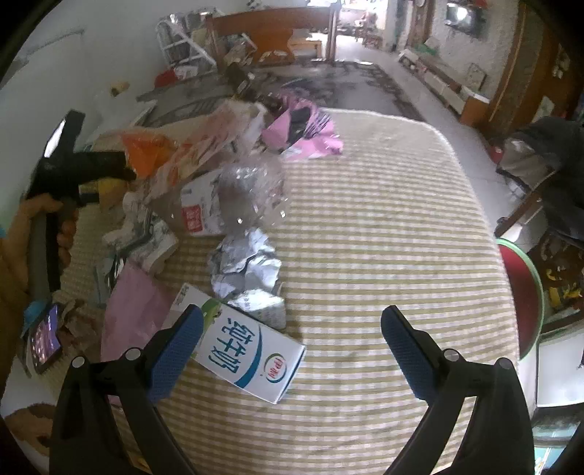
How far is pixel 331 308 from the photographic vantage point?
7.55 inches

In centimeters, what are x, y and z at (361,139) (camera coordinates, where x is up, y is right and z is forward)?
(15.8, 10.2, 29.4)

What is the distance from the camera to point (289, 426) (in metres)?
0.144

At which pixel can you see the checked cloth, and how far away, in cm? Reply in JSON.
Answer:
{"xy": [383, 237], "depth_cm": 22.0}

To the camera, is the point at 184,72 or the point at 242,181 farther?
the point at 184,72

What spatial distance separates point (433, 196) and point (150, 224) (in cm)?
32.8

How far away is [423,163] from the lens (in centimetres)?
27.0

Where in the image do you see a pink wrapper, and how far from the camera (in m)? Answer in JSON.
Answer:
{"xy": [311, 135], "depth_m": 0.227}

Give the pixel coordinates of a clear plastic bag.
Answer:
(252, 197)

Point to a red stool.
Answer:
[522, 295]

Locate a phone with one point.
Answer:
(44, 339)

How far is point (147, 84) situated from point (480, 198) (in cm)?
208.4

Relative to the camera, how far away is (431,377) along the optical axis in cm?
5.7

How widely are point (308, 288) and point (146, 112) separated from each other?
54.0cm

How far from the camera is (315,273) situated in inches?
8.16

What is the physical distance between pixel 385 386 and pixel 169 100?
716 mm

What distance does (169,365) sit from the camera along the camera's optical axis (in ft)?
0.226

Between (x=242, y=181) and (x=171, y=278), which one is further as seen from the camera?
(x=171, y=278)

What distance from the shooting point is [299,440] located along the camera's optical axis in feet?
0.453

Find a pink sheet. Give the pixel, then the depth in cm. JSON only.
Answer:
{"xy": [135, 310], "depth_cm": 15.1}

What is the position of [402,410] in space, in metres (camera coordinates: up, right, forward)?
(-0.145, 0.097, 0.142)

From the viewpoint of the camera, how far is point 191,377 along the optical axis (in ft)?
0.542

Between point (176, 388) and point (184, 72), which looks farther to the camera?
point (184, 72)
